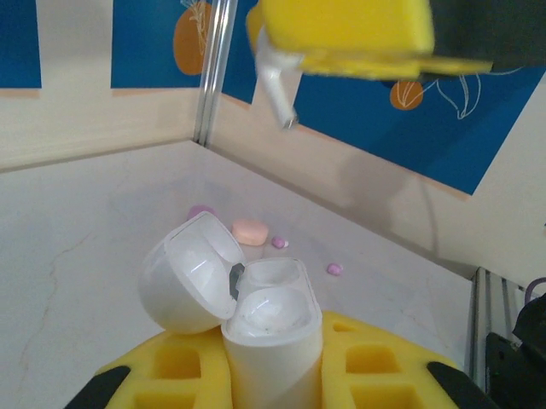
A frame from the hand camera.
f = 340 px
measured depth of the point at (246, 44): 79.9 centimeters
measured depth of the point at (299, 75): 75.1 centimeters
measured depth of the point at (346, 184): 76.5 centimeters
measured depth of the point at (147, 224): 50.9 centimeters
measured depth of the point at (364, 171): 73.4 centimeters
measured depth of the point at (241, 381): 6.4 centimeters
